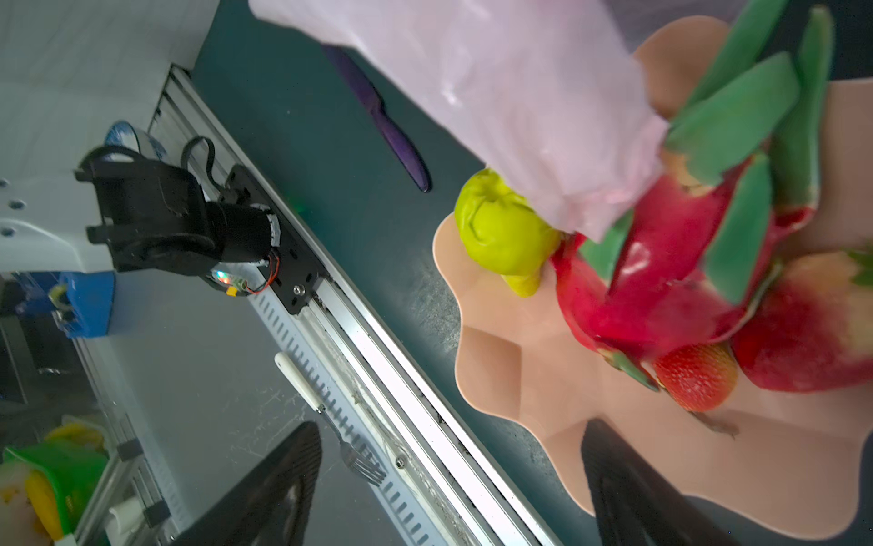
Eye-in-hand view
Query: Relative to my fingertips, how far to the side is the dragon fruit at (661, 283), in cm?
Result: Right 10 cm.
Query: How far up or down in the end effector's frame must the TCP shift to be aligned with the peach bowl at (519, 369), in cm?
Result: Down 8 cm.
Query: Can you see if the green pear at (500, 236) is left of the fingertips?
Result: Nope.
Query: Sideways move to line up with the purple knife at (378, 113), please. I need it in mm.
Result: Left 66 mm.
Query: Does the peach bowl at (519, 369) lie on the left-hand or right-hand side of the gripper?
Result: Right.
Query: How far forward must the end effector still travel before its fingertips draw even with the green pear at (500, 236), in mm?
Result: 95 mm.
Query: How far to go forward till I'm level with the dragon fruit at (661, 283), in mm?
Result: 58 mm.
